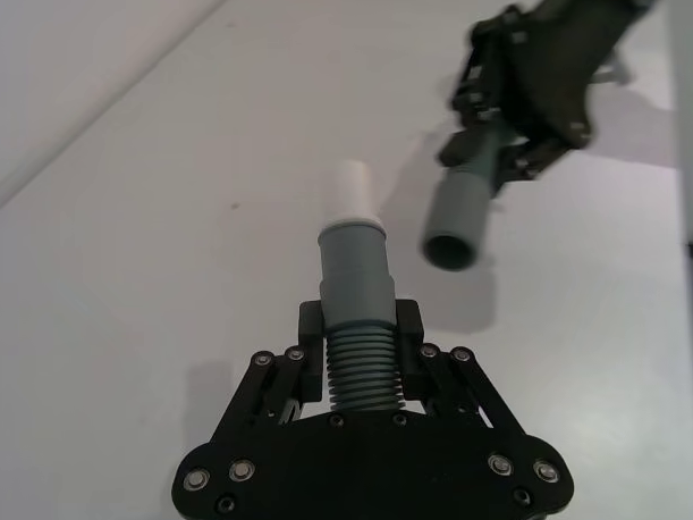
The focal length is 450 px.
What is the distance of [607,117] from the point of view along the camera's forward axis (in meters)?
0.379

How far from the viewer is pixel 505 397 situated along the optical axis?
24.7 cm

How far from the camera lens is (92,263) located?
1.012 feet

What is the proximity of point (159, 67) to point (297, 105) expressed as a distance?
156mm

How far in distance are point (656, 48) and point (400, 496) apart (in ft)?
1.709

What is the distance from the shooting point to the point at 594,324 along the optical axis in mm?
270

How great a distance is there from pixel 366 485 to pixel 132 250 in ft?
0.883

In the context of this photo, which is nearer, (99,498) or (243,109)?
(99,498)

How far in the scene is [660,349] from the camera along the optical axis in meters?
0.259

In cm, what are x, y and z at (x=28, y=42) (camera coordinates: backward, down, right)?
(-34.4, -16.9, -24.7)

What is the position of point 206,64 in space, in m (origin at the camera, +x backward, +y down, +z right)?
(-0.444, -0.195, -0.139)

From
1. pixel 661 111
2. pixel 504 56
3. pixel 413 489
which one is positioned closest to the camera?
pixel 413 489

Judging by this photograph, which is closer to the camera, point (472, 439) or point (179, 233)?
point (472, 439)

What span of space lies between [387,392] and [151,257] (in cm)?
22.3

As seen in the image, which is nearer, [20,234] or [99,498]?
[99,498]

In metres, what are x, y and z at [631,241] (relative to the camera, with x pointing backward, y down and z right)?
(-0.304, -0.013, 0.194)

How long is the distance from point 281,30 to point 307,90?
0.119 m

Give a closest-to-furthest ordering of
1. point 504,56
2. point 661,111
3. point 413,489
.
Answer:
point 413,489 < point 504,56 < point 661,111

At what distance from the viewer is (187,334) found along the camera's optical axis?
0.908 ft

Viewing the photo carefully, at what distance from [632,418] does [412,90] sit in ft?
1.008

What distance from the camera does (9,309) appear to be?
0.289m

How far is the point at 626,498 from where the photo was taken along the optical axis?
21.4 centimetres

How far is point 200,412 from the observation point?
0.247 metres
